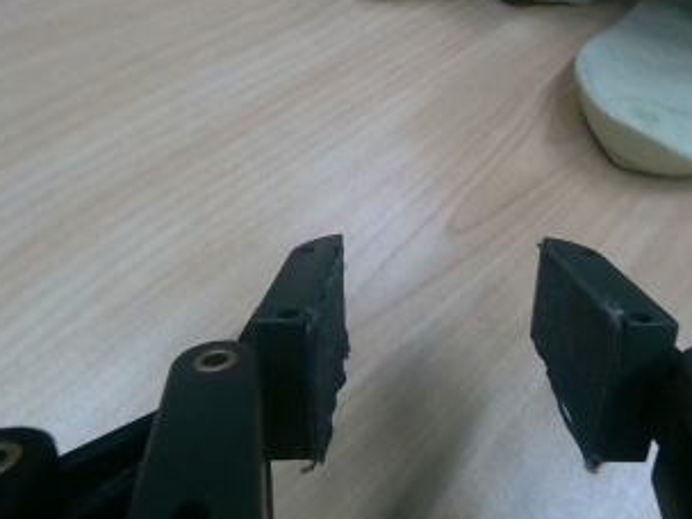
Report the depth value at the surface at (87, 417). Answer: 11.6 cm
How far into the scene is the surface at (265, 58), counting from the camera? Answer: 19.1 cm
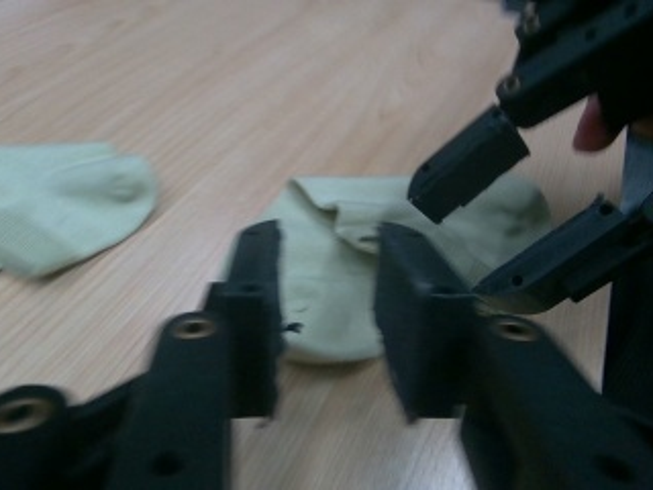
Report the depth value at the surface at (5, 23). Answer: 31.3 cm
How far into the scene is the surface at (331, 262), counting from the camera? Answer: 18.0 cm
